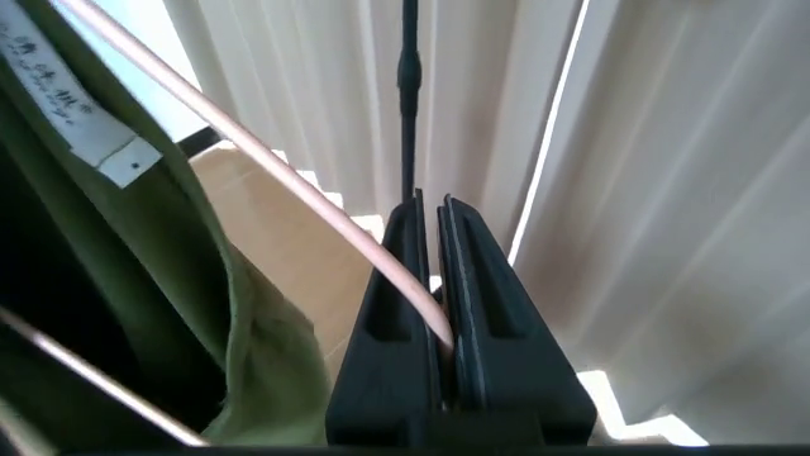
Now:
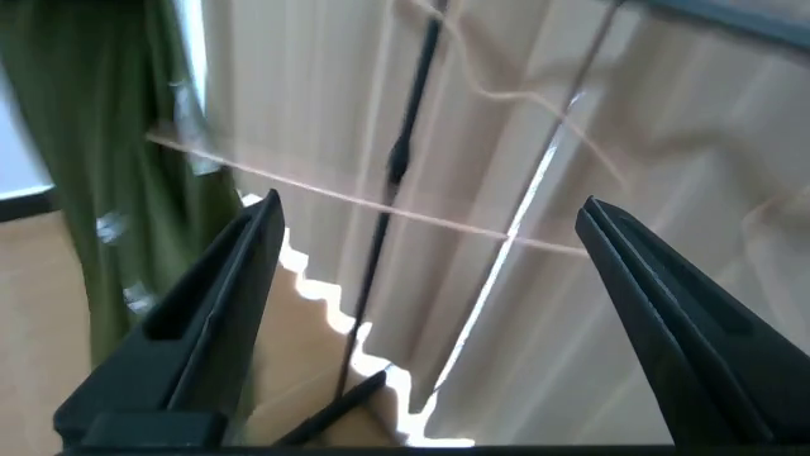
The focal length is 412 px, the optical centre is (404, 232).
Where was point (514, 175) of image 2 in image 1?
[541, 59]
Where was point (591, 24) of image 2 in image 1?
out of view
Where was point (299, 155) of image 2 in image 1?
[303, 96]
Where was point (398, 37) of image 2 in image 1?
out of view
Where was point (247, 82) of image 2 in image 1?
[227, 32]
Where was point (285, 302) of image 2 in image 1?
[333, 246]
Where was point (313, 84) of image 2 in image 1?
[294, 14]
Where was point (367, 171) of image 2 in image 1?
[378, 96]
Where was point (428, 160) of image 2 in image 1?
[440, 67]
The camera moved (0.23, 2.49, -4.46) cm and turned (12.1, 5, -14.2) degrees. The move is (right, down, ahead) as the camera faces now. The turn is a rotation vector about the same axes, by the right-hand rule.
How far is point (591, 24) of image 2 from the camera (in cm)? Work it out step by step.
Same point in image 1: out of view, so can't triangulate
Depth ≈ 54.0 cm
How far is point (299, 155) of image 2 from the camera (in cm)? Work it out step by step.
Same point in image 1: (303, 96)
Lens distortion: small
Without the rotation = (303, 96) rotated by (-12.1, -5, 14.2) degrees = (296, 161)
Shift in y = 161 - 155 = 6 px, too small to triangulate
Depth ≈ 133.4 cm
